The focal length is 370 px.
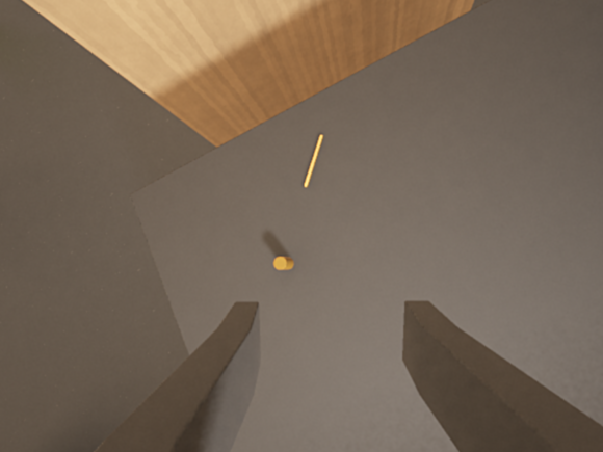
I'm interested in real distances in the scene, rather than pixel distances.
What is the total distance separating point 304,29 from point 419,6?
347mm

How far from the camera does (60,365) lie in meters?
1.556

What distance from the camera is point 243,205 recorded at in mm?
506

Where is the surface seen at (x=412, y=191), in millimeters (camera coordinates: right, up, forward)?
(140, 44, 465)

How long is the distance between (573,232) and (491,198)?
0.095 meters

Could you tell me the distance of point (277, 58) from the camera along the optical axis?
2.985ft

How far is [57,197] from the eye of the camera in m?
1.649

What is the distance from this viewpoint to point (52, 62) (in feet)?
5.697

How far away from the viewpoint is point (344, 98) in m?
0.494

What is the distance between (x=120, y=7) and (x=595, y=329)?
2.676ft

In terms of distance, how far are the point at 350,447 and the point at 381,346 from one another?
125mm

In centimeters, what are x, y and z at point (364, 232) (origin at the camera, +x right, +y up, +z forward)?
(8.1, -0.8, 47.1)

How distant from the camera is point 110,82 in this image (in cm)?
166.1

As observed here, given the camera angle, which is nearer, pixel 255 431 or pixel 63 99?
pixel 255 431

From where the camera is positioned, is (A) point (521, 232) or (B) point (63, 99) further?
(B) point (63, 99)

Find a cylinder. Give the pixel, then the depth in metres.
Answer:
(283, 263), 0.443 metres

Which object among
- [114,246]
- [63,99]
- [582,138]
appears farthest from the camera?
[63,99]

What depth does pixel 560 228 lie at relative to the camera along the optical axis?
16.87 inches
